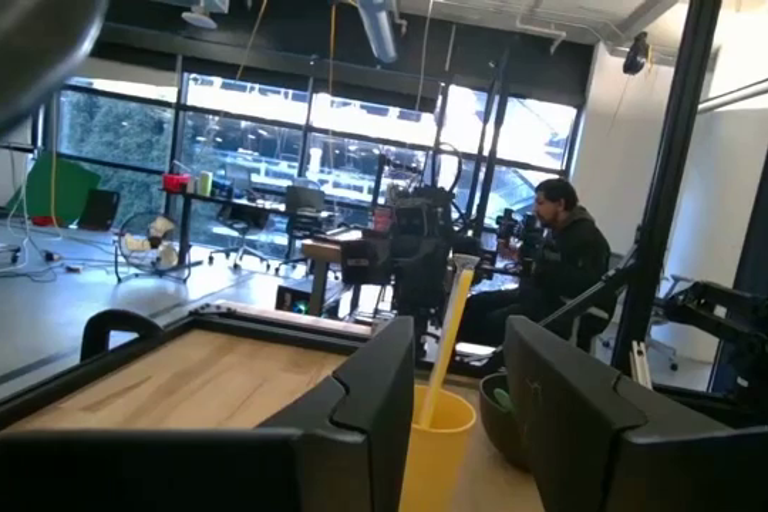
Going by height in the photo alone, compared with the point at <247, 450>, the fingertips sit higher.
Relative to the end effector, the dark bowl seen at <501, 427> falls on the right.
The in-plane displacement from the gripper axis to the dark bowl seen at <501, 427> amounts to 75 millimeters to the right and 281 millimeters down.
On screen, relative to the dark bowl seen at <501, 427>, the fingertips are higher.
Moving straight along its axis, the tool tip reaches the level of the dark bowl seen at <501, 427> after 307 millimeters.
